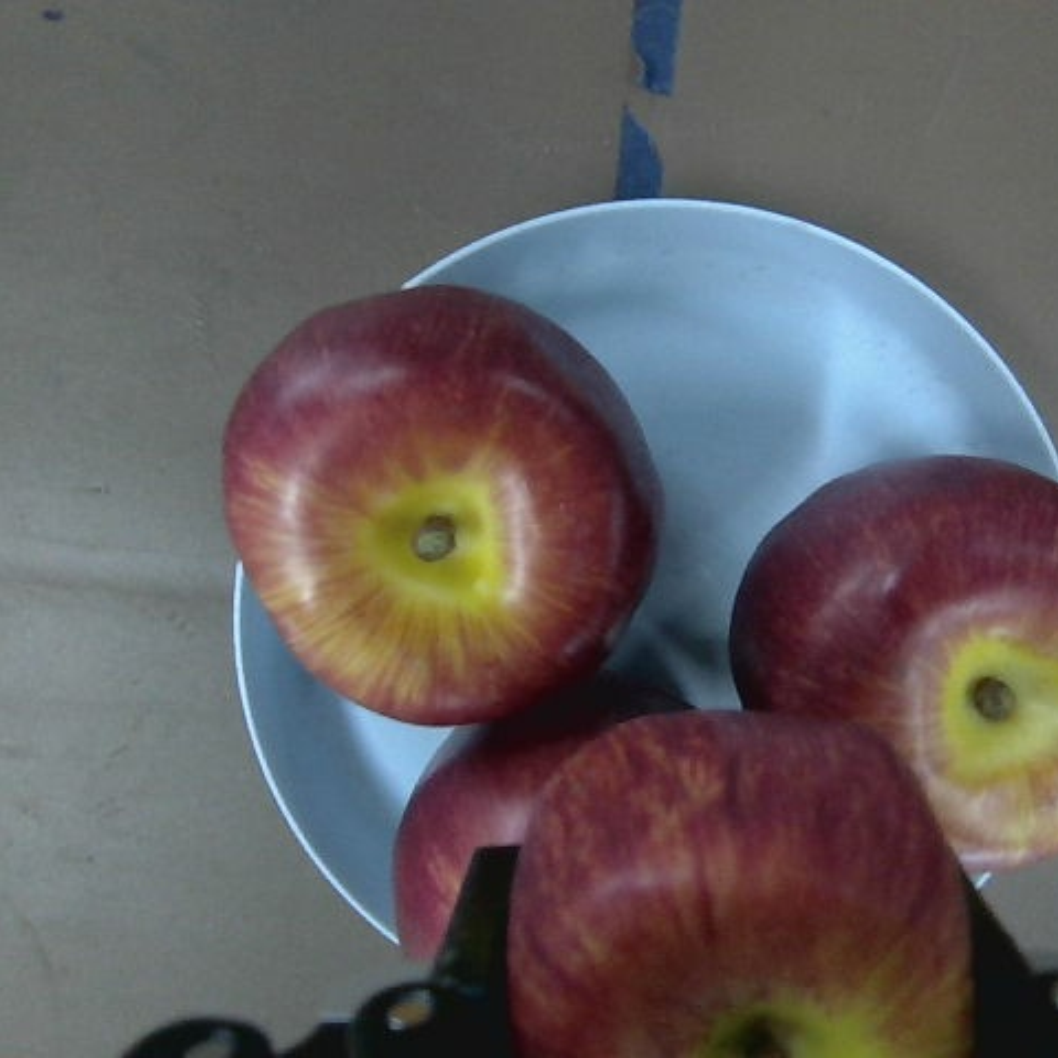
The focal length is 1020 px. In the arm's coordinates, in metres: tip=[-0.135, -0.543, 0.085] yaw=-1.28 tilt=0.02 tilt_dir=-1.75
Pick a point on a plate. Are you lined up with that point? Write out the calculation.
Plate: at (779, 358)
Spot straight below the gripper: (682, 741)
Error right in the image ≈ 0.022 m
Error up in the image ≈ 0.090 m
Image right, in the arm's axes = (cos(yaw), sin(yaw)) = (cos(-1.28), sin(-1.28)) = (0.287, -0.958)
Image up, in the arm's axes = (-sin(yaw), cos(yaw)) = (0.958, 0.287)
Move = error right × image right + error up × image up = 0.022 × (0.287, -0.958) + 0.090 × (0.958, 0.287) = (0.093, 0.005) m
Goal = tip + move = (-0.135, -0.543) + (0.093, 0.005) = (-0.042, -0.538) m
Distance to move = √(0.093² + 0.005²) = 0.093 m
Lined up (within 0.02 m)? 0.093 ≥ 0.02, so no
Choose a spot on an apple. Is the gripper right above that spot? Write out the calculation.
Apple: at (441, 483)
Spot straight below the gripper: (682, 741)
Error right in the image ≈ -0.042 m
Error up in the image ≈ 0.066 m
Image right, in the arm's axes = (cos(yaw), sin(yaw)) = (cos(-1.28), sin(-1.28)) = (0.287, -0.958)
Image up, in the arm's axes = (-sin(yaw), cos(yaw)) = (0.958, 0.287)
Move = error right × image right + error up × image up = -0.042 × (0.287, -0.958) + 0.066 × (0.958, 0.287) = (0.051, 0.059) m
Goal = tip + move = (-0.135, -0.543) + (0.051, 0.059) = (-0.084, -0.484) m
Distance to move = √(0.051² + 0.059²) = 0.078 m
Lined up (within 0.02 m)? 0.078 ≥ 0.02, so no
